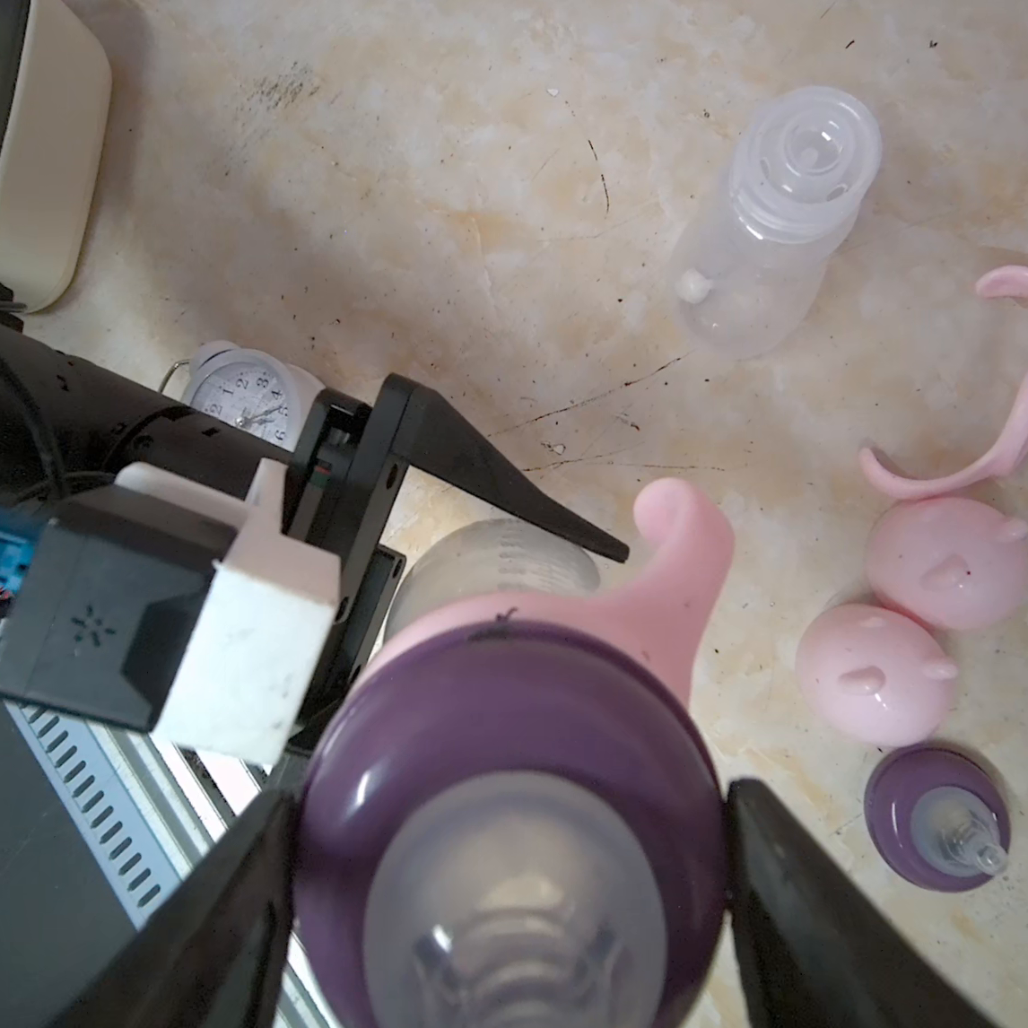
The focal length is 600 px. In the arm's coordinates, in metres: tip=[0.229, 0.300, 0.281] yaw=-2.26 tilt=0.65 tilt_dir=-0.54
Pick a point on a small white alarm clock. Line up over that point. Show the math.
Small white alarm clock: pixel (249, 389)
Going straight down, the gripper lands at: (507, 839)
Gap right in the image ≈ -0.181 m
Gap up in the image ≈ 0.152 m
Image right, in the arm's axes = (cos(yaw), sin(yaw)) = (cos(-2.26), sin(-2.26)) = (-0.636, -0.772)
Image up, in the arm's axes = (-sin(yaw), cos(yaw)) = (0.772, -0.636)
Move = gap right · image right + gap up · image up = -0.181 · (-0.636, -0.772) + 0.152 · (0.772, -0.636) = (0.232, 0.043) m
New position = tip + move = (0.229, 0.300) + (0.232, 0.043) = (0.461, 0.343) m
Distance to move = √(0.232² + 0.043²) = 0.236 m
Already lined up (within 0.02 m)? 0.236 ≥ 0.02, so no
